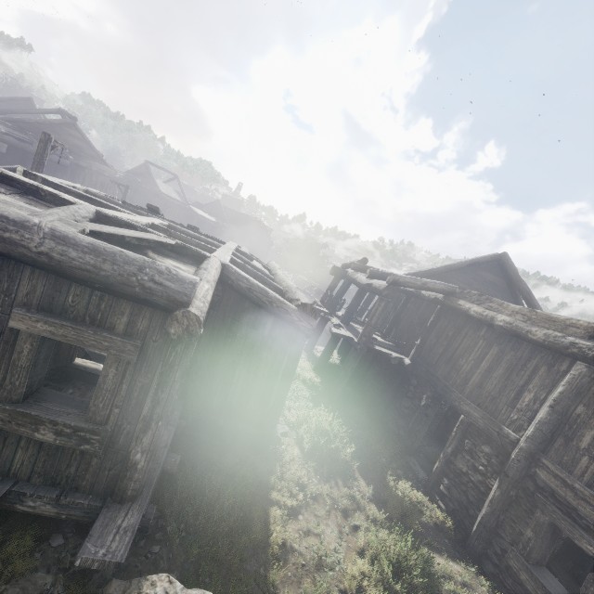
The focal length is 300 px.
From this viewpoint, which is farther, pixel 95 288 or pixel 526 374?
pixel 526 374

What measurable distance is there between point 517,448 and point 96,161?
116ft

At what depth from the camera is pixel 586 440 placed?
5492 millimetres

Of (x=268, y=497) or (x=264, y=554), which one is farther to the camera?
(x=268, y=497)

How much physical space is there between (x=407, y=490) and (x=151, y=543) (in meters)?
6.16

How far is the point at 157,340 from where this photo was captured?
364 centimetres

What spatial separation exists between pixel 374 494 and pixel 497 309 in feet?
19.7

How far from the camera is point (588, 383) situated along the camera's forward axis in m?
5.86

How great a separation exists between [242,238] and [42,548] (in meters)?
54.7

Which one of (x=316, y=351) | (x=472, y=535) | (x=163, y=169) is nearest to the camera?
(x=472, y=535)

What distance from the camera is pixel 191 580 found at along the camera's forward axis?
3854 millimetres

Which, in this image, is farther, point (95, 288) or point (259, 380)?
point (259, 380)

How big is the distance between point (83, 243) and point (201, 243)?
462 centimetres

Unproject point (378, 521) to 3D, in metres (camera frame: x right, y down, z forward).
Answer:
(1.69, 4.67, 6.19)

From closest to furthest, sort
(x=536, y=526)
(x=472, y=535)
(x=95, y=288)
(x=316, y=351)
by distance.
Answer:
1. (x=95, y=288)
2. (x=536, y=526)
3. (x=472, y=535)
4. (x=316, y=351)

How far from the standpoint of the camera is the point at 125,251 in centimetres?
351

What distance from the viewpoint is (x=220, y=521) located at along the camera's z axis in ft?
14.7

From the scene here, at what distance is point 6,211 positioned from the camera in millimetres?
3178

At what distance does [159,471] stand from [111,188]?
32.7 meters

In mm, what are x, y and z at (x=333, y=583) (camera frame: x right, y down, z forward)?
(567, 4425, 4590)

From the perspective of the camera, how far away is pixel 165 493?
482cm

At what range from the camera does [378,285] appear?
10.8 m

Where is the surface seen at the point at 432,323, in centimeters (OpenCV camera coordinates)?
(483, 95, 1062)
